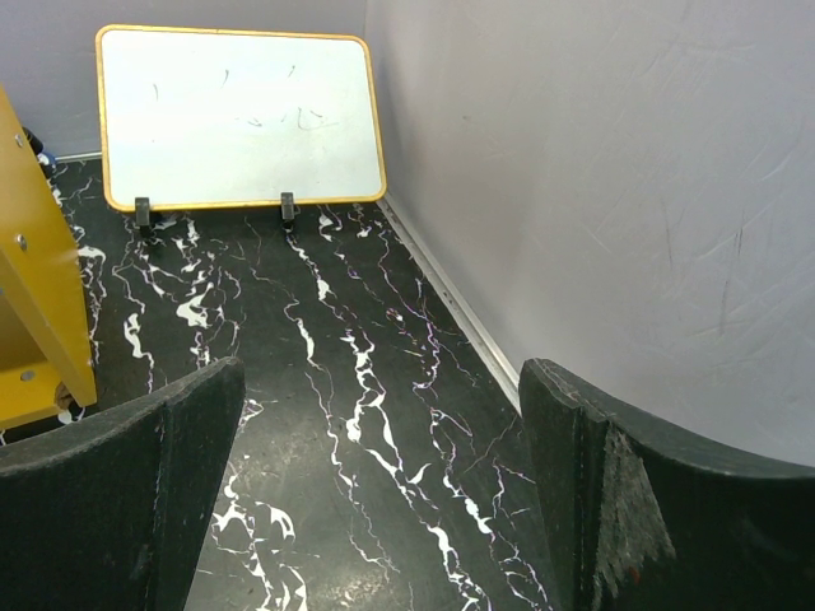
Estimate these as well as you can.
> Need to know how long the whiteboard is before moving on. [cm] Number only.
29.5
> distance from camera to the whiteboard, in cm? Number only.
55.0
